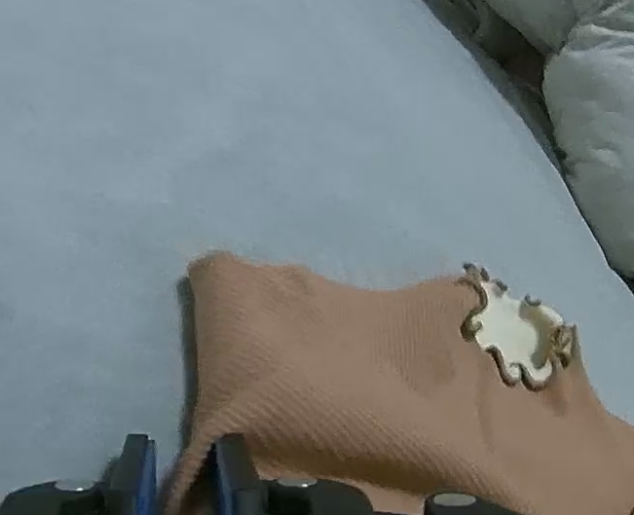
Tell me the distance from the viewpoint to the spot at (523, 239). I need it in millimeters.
about 498 millimeters
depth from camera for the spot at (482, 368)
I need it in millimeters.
about 303 millimeters
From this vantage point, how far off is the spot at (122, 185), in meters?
about 0.234 meters
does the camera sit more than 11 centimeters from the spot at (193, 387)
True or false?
true
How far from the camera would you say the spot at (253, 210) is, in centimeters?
about 27.9 centimeters
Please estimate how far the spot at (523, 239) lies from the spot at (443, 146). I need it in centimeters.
about 8.9 centimeters
